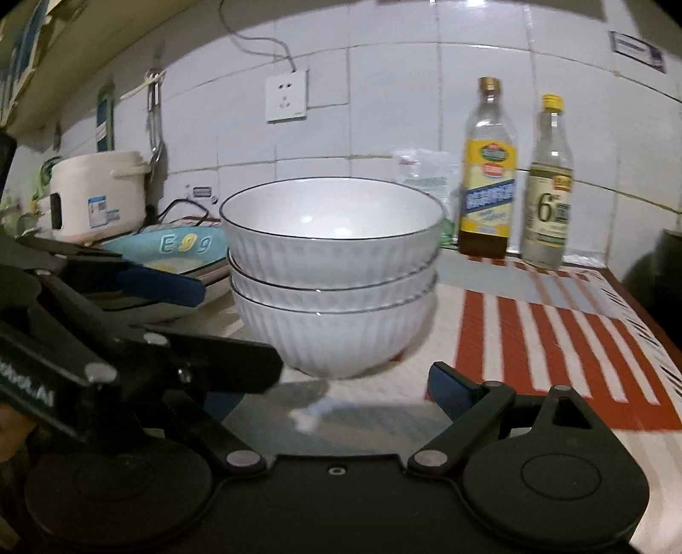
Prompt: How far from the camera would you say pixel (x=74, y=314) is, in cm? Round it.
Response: 7 centimetres.

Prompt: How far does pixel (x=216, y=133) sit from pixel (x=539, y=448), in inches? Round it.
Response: 28 inches.

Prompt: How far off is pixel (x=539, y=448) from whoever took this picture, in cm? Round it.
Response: 5 centimetres.

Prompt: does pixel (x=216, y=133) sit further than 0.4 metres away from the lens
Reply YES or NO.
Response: YES.

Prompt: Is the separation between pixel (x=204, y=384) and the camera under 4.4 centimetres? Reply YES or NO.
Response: NO.

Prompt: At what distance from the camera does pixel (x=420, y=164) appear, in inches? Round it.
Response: 18 inches.

